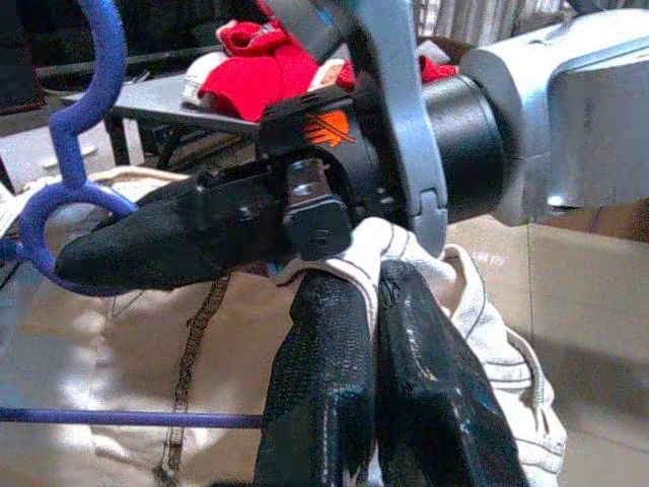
So how far away from us is the spot at <352, 157> in this picture? I need it in centimetres. Reply in plain English. Measured from the camera, the spot at <352, 157> is 11.4 cm away.
Tell me the distance between the camera and the spot at <470, 98>. I need it in centimetres. Reply in plain English. The estimated depth of the spot at <470, 98> from the camera is 12.7 cm.
How far back from the lens is the spot at <463, 87>? I need it in centimetres. Reply in plain English. The spot at <463, 87> appears at a camera distance of 13.0 cm.
Okay, how far behind the spot at <412, 259> does the spot at <496, 139> sit? I need it in centimetres. Reply in plain English. The depth of the spot at <496, 139> exceeds that of the spot at <412, 259> by 2.4 cm.
Has the spot at <156, 270> got more than 7 cm of space between it and the camera? yes
